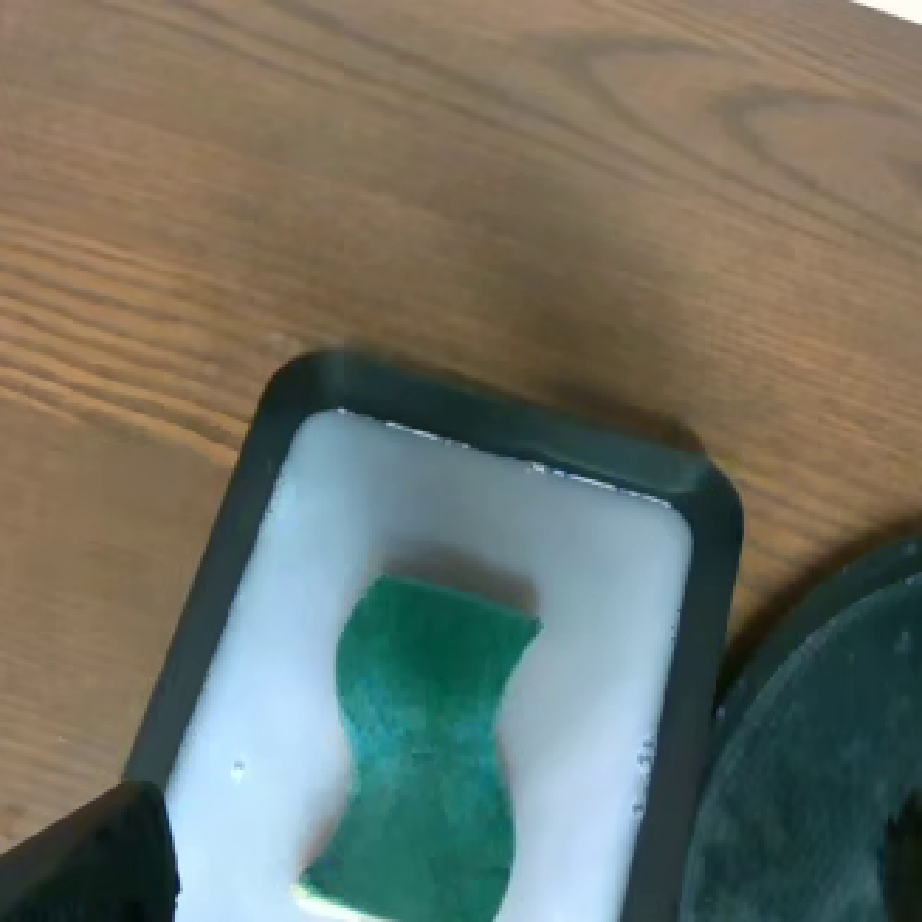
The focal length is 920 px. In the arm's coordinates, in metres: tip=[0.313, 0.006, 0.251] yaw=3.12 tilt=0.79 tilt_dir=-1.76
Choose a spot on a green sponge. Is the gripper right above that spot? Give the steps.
Green sponge: pixel (415, 864)
Spot straight below the gripper: (406, 818)
Gap right in the image ~ 0.003 m
Gap up in the image ~ -0.014 m
Image right, in the arm's axes = (cos(yaw), sin(yaw)) = (cos(3.12), sin(3.12)) = (-1.000, 0.022)
Image up, in the arm's axes = (-sin(yaw), cos(yaw)) = (-0.022, -1.000)
Move = gap right * image right + gap up * image up = 0.003 * (-1.000, 0.022) + (-0.014) * (-0.022, -1.000) = (-0.003, 0.014) m
New position = tip + move = (0.313, 0.006) + (-0.003, 0.014) = (0.310, 0.020) m
Distance to move = sqrt((-0.003)**2 + 0.014**2) = 0.014 m
Lined up (within 0.02 m)? 0.014 < 0.02, so yes
